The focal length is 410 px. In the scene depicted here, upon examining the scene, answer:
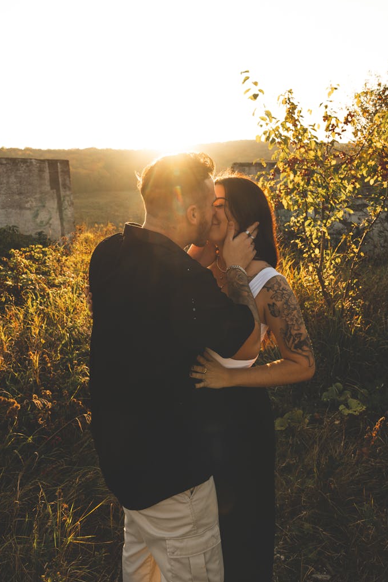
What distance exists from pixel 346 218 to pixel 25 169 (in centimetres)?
808

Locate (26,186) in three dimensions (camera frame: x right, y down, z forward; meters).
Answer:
(-4.39, -2.73, 10.65)

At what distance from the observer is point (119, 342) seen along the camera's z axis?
4.92 feet

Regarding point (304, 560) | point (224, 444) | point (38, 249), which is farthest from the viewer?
point (38, 249)

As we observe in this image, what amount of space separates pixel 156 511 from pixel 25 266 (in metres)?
6.04

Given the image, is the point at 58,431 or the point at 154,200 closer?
the point at 154,200

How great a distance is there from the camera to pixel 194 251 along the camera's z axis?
8.50 feet

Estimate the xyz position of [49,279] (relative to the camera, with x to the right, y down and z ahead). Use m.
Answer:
(-2.33, -0.18, 6.55)

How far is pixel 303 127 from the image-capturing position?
4.30 meters

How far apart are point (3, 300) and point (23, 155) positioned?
3786cm

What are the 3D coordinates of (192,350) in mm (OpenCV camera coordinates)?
(-5, 214, 1476)

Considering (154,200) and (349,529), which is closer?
(154,200)

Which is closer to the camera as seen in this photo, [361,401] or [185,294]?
[185,294]

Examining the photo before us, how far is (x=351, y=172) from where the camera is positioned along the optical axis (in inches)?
181

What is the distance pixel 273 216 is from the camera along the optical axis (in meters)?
2.33

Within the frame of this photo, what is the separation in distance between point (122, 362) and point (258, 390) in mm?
825

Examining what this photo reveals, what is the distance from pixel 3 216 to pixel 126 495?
10.3m

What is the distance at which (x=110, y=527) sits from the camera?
2.74 m

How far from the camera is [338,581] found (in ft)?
8.09

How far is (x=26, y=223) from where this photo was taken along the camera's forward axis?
10.7 m

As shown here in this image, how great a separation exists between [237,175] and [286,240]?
6.41 metres

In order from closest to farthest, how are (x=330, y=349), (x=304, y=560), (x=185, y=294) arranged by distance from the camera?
(x=185, y=294) < (x=304, y=560) < (x=330, y=349)

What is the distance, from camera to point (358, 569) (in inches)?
97.1
